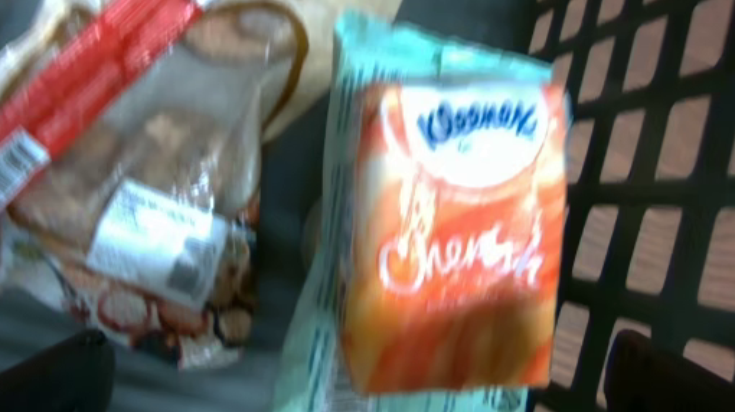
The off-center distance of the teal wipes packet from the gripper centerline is 1 cm to the right.
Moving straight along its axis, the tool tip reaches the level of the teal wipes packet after 7 cm.
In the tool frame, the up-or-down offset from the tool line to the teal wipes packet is 5 cm up.
